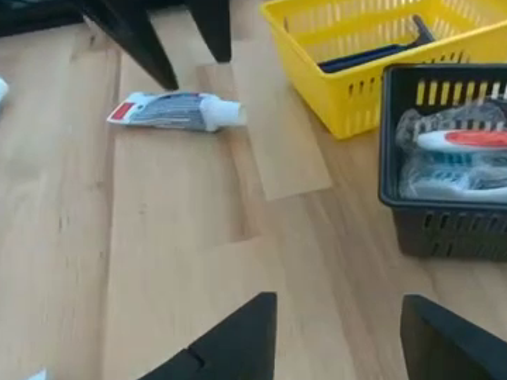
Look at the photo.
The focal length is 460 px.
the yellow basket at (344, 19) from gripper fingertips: 30.6 cm.
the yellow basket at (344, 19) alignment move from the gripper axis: Right: 2.0 cm, up: 8.7 cm.
